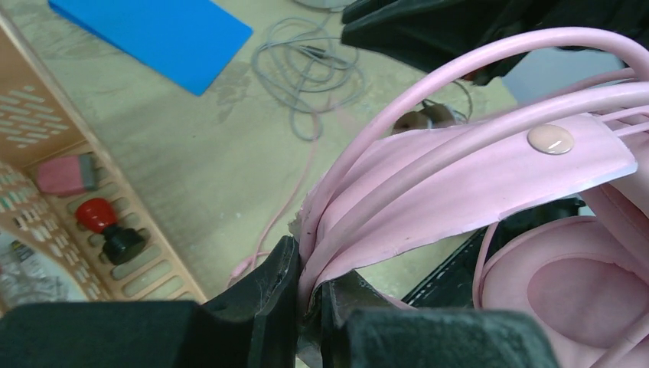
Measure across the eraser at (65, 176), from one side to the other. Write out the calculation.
Physical span ~ 4.6 cm
Edges: (62, 156), (69, 194)
Span in the image = sqrt((69 - 62)**2 + (194 - 156)**2) = 39 px
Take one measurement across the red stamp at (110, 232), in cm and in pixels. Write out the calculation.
Physical span ~ 8.1 cm
Edges: (81, 203), (134, 256)
Span in the image = sqrt((134 - 81)**2 + (256 - 203)**2) = 75 px
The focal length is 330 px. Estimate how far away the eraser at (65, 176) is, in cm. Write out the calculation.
Depth = focal length * physical span / span in the image = 330 * 4.6 / 39 = 38.9 cm
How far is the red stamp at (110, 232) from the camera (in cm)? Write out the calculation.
Depth = focal length * physical span / span in the image = 330 * 8.1 / 75 = 35.6 cm
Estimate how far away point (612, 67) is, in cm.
57.1
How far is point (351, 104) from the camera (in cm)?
56.6
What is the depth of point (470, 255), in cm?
54.3
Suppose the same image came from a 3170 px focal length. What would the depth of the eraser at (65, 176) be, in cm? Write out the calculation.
Depth = focal length * physical span / span in the image = 3170 * 4.6 / 39 = 373.9 cm
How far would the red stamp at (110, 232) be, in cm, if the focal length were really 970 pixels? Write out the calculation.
Depth = focal length * physical span / span in the image = 970 * 8.1 / 75 = 104.8 cm
